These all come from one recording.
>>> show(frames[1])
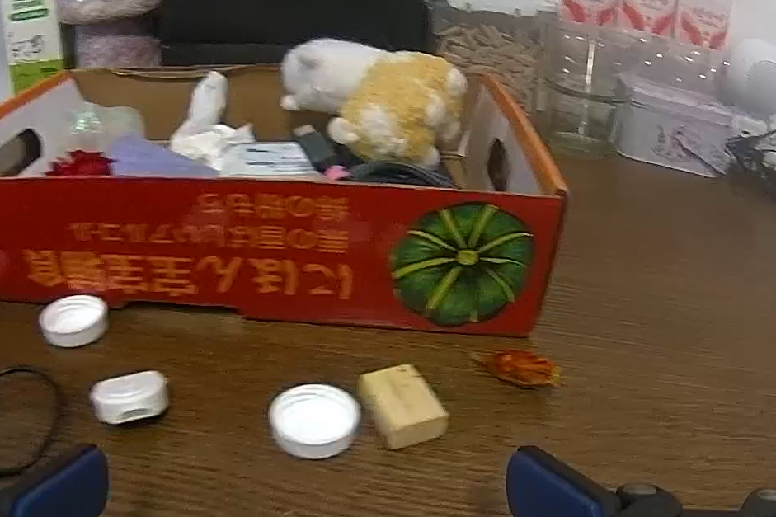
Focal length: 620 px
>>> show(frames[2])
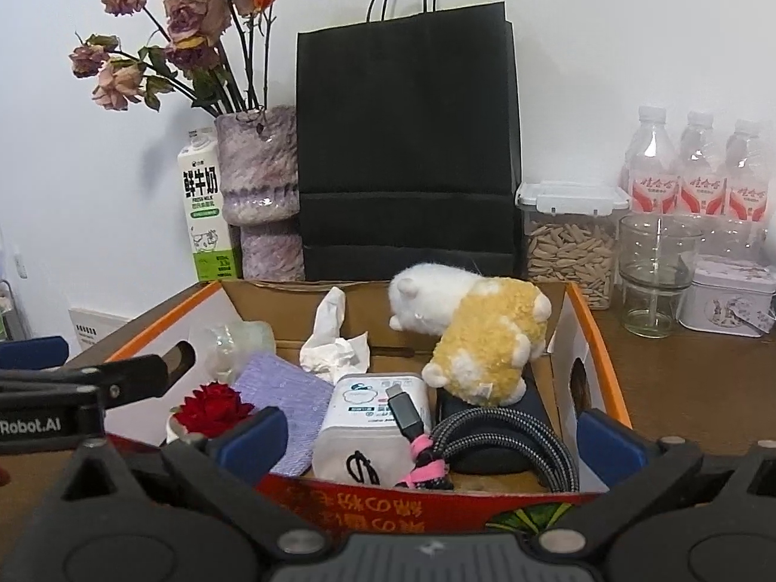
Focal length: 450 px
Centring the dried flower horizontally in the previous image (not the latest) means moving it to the left.
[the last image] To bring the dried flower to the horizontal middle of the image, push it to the right.
